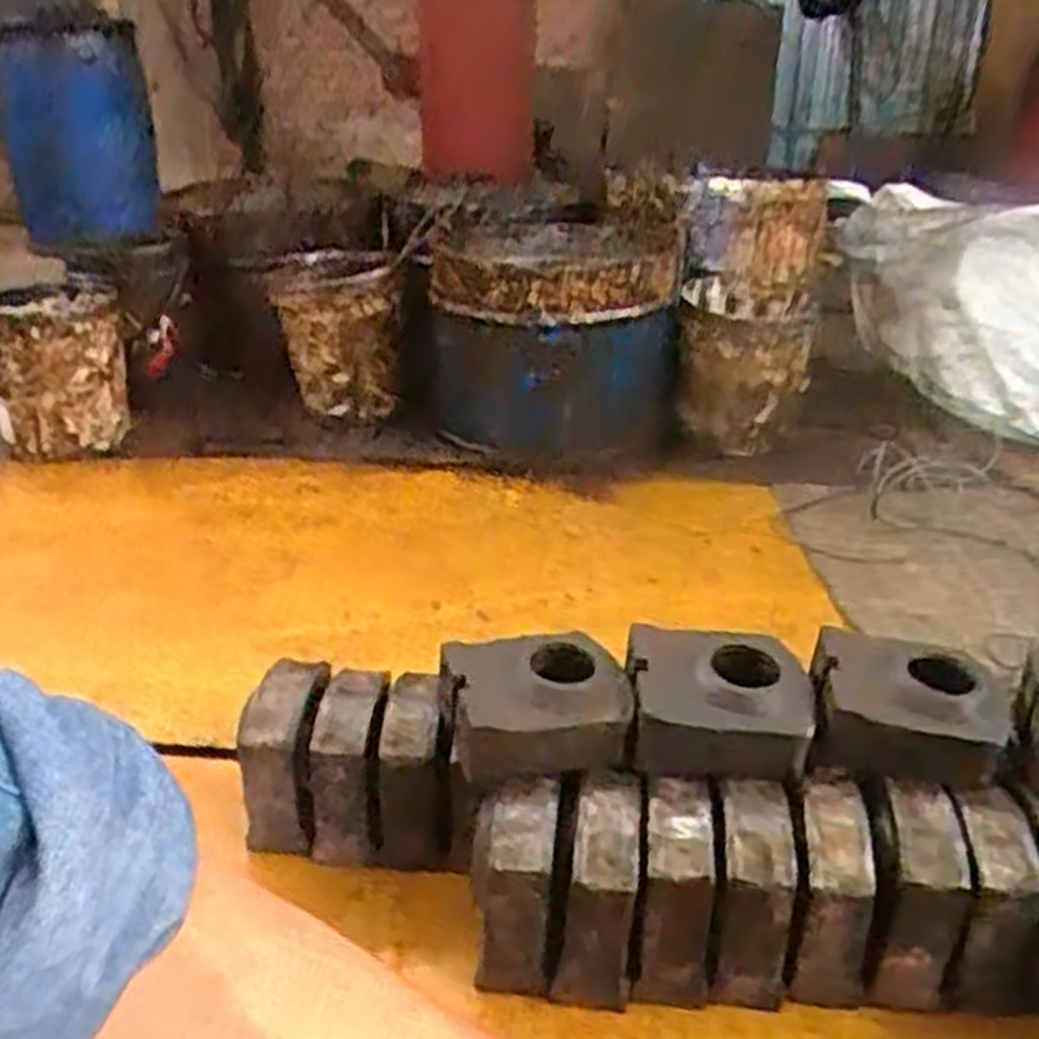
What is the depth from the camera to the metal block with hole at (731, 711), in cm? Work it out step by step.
Edge pixels: (636, 702), (814, 702)
Real size across the line of sight ≈ 19.0 cm
Size in pixels = 814 - 636 = 178 px
Focal length ≈ 1040 px
Depth = focal length × real size / size in pixels = 1040 × 19.0 / 178 = 111.0 cm
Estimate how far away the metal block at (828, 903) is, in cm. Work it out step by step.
Edge pixels: (842, 778), (828, 1006)
Real size across the line of sight ≈ 22.8 cm
Size in pixels = √((842 - 828)² + (1006 - 778)²) = 228 px
Depth = focal length × real size / size in pixels = 1040 × 22.8 / 228 = 104.0 cm
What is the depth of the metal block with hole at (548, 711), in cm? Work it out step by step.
Edge pixels: (454, 711), (633, 711)
Real size across the line of sight ≈ 18.8 cm
Size in pixels = 633 - 454 = 179 px
Depth = focal length × real size / size in pixels = 1040 × 18.8 / 179 = 109.2 cm
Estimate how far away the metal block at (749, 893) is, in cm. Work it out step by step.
Edge pixels: (760, 779), (752, 1008)
Real size across the line of sight ≈ 22.7 cm
Size in pixels = √((760 - 752)² + (1008 - 779)²) = 229 px
Depth = focal length × real size / size in pixels = 1040 × 22.7 / 229 = 103.1 cm
